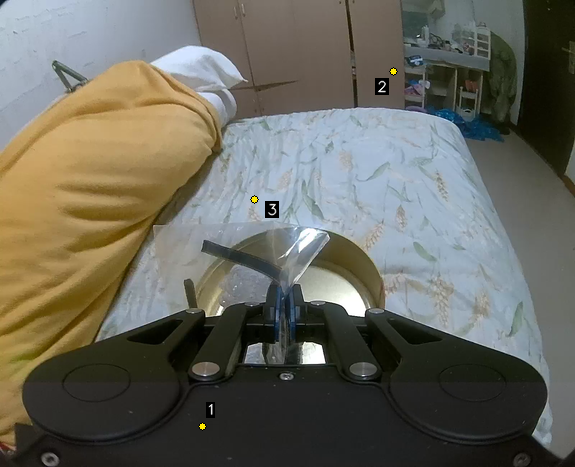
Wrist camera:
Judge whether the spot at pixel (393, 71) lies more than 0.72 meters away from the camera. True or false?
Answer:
true
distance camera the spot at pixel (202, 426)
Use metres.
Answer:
The distance from the camera to the spot at pixel (202, 426) is 0.041 meters.
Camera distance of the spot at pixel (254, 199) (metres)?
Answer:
Looking through the camera, the spot at pixel (254, 199) is about 0.511 meters away.
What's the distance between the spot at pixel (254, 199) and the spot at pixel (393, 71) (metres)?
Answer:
The distance from the spot at pixel (254, 199) to the spot at pixel (393, 71) is 1.220 meters.
